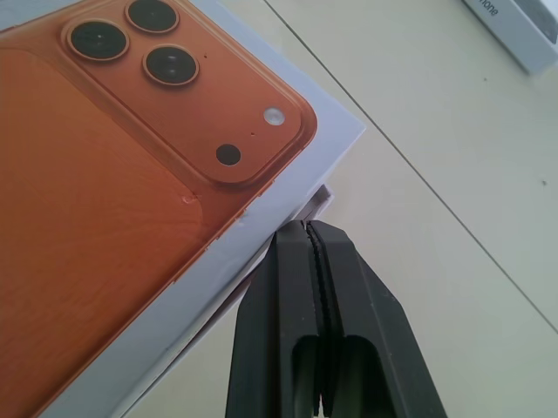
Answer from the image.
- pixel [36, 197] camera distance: 7.8 centimetres.
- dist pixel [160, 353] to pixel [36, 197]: 4.6 centimetres.
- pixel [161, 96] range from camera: 9.7 centimetres.
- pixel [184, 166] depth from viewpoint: 9.0 centimetres.
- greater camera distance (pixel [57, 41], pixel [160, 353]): Pixel [57, 41].
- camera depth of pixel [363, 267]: 7.4 centimetres.
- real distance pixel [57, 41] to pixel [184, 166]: 5.2 centimetres.
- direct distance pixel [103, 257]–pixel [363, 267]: 5.8 centimetres.
